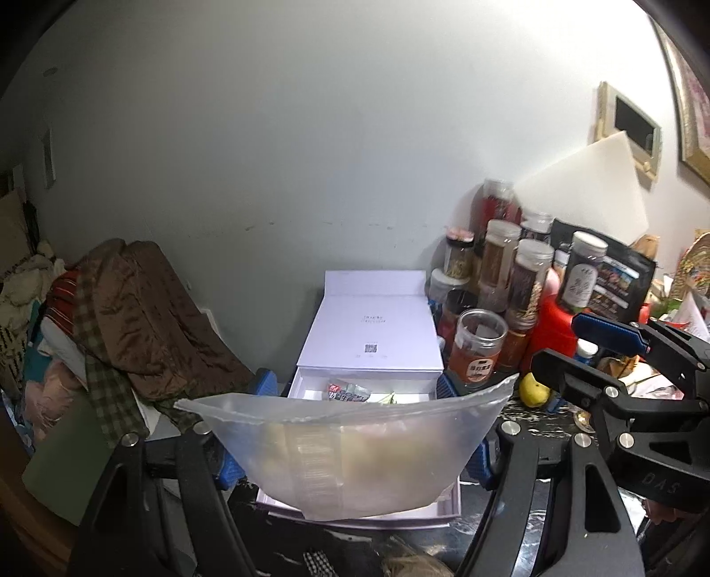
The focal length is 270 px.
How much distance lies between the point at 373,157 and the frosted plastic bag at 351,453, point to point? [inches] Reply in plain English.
The direct distance between the point at 373,157 and the frosted plastic bag at 351,453 works out to 20.9 inches.
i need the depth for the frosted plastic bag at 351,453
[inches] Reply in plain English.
Looking through the camera, the frosted plastic bag at 351,453 is about 2.5 inches away.
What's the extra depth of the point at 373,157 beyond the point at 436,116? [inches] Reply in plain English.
The depth of the point at 373,157 minus the depth of the point at 436,116 comes out to 2.8 inches.
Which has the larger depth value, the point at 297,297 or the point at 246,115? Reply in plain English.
Comparing the point at 246,115 and the point at 297,297, the more distant object is the point at 297,297.
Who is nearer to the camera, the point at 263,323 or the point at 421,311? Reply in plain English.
The point at 263,323 and the point at 421,311 differ in depth, and the closer of them is the point at 421,311.
